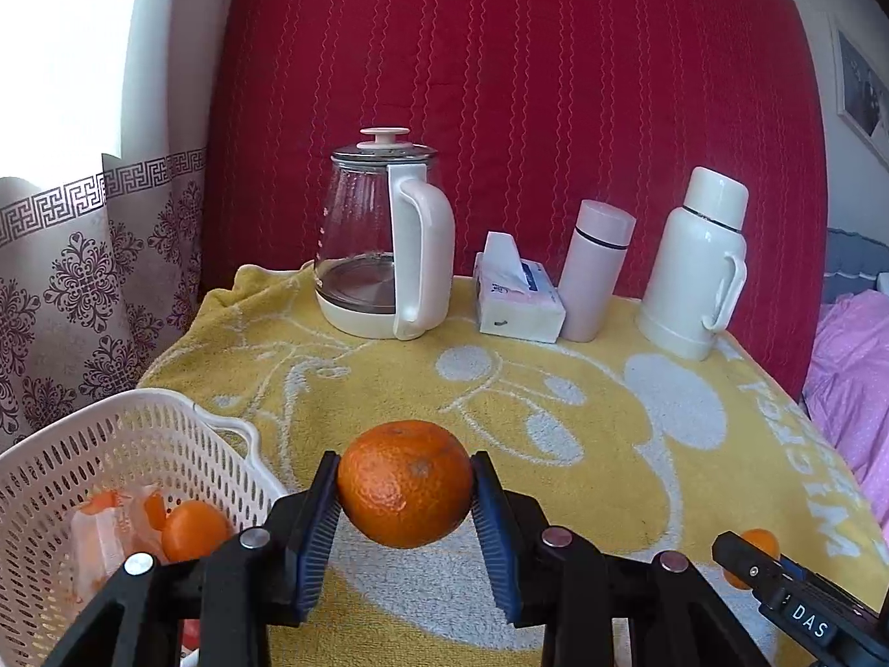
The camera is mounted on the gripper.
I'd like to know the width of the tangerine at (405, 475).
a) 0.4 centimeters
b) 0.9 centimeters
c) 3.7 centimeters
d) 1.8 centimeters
c
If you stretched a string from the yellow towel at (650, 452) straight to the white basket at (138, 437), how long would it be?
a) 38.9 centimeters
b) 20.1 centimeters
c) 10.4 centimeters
a
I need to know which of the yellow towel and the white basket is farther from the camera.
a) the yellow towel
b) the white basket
a
